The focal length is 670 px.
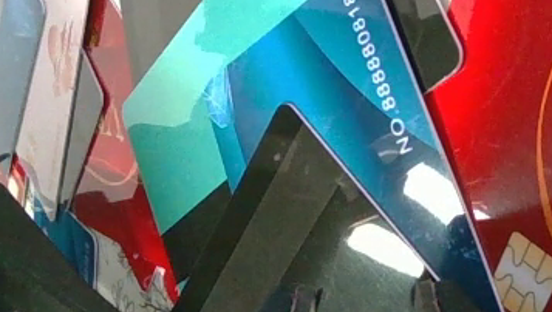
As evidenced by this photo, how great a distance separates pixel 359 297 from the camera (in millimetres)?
110

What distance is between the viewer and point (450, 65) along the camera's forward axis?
0.09 meters

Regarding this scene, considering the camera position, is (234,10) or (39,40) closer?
(234,10)

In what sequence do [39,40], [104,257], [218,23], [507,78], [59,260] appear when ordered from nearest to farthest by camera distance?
1. [507,78]
2. [218,23]
3. [59,260]
4. [104,257]
5. [39,40]

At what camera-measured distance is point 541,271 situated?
0.08 metres

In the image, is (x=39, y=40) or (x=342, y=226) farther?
(x=39, y=40)

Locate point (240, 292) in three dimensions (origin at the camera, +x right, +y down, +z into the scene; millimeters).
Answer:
(-6, 27, 139)

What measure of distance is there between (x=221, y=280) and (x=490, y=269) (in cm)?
6.9

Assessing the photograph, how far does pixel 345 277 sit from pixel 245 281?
31 millimetres

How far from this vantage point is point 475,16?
0.284 feet

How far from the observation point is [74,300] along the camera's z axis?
0.17 metres

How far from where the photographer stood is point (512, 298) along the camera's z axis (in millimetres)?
88

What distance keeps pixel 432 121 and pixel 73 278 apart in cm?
11.4

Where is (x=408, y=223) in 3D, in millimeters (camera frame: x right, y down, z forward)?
(20, 10, 100)

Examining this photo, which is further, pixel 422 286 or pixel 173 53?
pixel 173 53

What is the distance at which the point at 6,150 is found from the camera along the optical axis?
0.885ft

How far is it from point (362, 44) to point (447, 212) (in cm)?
3.0

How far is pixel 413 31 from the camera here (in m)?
0.10

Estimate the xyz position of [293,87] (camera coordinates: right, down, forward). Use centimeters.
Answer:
(0.3, -1.2, 11.9)

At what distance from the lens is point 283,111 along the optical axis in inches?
4.80

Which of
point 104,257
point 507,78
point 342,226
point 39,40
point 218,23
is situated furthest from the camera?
point 39,40

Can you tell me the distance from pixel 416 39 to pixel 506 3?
0.63 inches
